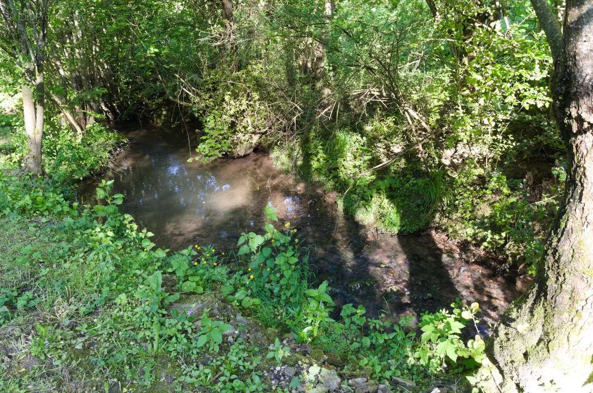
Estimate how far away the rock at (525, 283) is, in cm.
530.9
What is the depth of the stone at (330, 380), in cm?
289.1
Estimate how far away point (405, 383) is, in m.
3.051
